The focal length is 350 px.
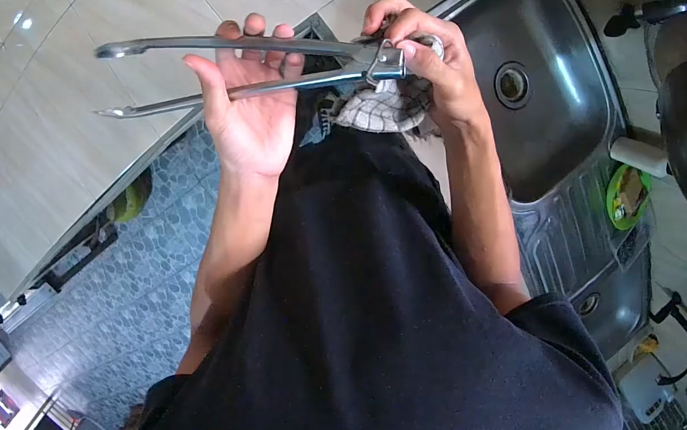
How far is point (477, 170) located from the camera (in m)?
0.331

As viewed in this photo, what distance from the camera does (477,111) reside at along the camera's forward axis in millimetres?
284

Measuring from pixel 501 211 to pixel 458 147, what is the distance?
0.304 ft

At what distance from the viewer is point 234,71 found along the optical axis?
268 millimetres

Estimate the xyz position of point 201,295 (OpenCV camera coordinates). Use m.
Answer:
(-0.164, 0.099, 0.380)

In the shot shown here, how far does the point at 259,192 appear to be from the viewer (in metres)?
0.312

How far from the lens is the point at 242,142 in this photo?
270 mm

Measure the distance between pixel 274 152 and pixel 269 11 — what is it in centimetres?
38.7

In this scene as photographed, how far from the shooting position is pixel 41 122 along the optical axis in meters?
0.580

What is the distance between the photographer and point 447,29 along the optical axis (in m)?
0.239

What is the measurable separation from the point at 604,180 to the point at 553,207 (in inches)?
7.64

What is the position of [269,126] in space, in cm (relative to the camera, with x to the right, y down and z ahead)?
(-6.4, -7.6, 28.8)

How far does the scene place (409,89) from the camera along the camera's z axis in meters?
0.299

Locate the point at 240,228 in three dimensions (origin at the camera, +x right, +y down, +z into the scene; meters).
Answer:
(-0.100, 0.015, 0.330)

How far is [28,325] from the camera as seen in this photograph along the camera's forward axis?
1.998 m
